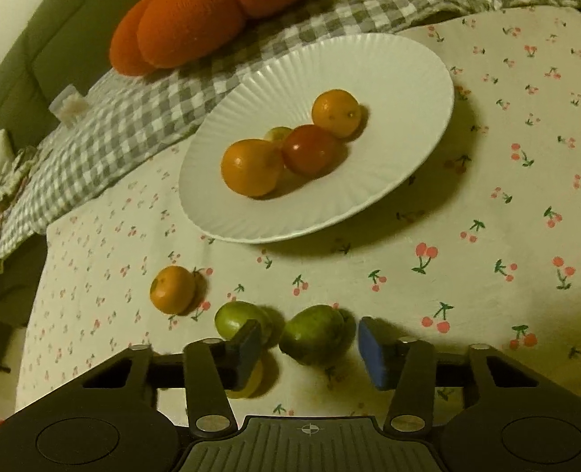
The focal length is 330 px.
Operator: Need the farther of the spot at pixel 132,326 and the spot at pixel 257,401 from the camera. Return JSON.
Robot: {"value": "spot at pixel 132,326"}
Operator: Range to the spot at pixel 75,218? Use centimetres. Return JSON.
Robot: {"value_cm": 45}
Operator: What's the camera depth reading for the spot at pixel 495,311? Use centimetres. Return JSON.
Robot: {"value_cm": 13}
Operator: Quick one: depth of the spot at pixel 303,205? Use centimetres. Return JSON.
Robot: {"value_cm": 20}
